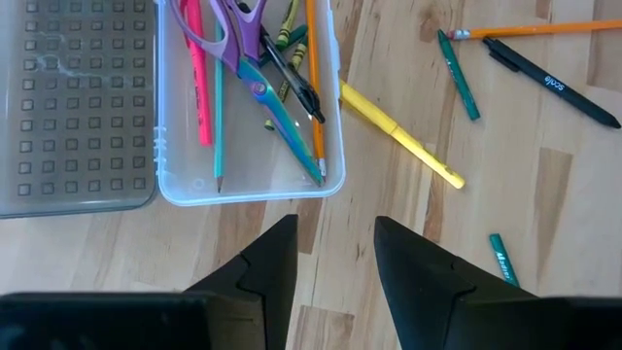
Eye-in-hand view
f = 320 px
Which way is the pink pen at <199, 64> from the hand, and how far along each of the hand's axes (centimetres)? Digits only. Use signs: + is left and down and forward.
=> [10.2, -5.5, 17.2]
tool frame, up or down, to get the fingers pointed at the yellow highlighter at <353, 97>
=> up
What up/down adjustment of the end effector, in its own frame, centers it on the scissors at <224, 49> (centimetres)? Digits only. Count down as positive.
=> -6.6
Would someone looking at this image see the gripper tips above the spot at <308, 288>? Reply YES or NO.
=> YES.
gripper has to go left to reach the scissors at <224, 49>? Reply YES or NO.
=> YES.
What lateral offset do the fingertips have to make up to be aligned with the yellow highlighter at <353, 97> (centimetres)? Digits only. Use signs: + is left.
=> -2.2
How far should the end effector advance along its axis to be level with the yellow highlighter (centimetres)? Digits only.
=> 17.1
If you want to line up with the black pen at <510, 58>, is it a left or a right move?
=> right
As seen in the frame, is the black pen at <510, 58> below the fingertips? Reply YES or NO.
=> NO.
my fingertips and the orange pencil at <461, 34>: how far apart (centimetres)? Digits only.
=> 26.0
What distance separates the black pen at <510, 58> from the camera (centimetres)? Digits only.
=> 28.0
